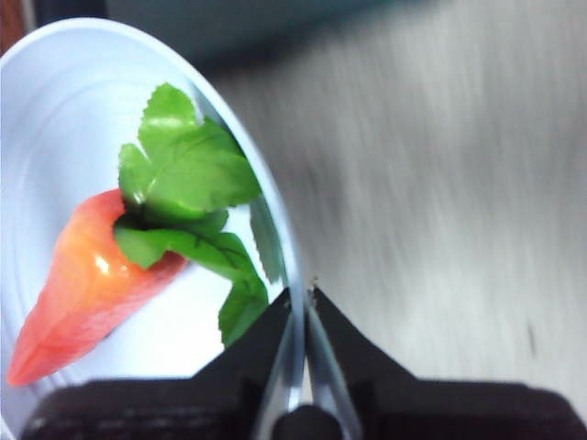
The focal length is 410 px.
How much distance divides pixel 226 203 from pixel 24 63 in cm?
9.9

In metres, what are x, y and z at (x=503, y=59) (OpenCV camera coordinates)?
(0.076, -0.060, 0.157)

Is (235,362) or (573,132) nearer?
(235,362)

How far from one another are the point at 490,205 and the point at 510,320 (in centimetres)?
4.5

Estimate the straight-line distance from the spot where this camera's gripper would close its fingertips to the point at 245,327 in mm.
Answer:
36

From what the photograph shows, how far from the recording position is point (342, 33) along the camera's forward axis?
0.187 m

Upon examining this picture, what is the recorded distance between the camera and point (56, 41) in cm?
15.2

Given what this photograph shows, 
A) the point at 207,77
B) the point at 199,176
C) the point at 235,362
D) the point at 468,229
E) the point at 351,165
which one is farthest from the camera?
the point at 207,77

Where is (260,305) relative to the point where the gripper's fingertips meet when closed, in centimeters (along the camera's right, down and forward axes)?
(-1.6, 0.3, 3.1)

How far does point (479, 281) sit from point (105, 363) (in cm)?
17.1

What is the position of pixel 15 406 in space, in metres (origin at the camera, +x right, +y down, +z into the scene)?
(-0.130, 0.086, 0.188)

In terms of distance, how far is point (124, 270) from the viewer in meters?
0.147

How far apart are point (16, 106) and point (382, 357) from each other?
0.178 meters

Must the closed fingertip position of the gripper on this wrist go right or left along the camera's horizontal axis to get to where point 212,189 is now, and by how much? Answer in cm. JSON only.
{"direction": "left", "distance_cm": 3.2}

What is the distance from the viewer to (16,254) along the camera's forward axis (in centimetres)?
20.0

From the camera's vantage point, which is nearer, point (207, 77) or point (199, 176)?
point (199, 176)

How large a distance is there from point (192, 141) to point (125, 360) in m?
0.113

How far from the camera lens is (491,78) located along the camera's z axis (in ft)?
0.524

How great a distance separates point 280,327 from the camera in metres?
0.100

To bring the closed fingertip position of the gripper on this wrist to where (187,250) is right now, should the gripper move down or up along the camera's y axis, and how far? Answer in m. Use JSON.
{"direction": "up", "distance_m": 0.018}

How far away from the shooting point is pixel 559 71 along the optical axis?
14.9 cm

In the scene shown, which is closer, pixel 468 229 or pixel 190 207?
pixel 190 207

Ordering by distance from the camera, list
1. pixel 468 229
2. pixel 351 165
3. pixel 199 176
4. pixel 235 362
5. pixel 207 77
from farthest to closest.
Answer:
pixel 207 77 > pixel 351 165 > pixel 468 229 > pixel 199 176 > pixel 235 362

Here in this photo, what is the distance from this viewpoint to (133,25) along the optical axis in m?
0.235

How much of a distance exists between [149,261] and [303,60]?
11.7 centimetres

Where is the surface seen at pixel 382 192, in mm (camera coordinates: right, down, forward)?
(36, -12, 182)

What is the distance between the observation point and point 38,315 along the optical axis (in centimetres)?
16.7
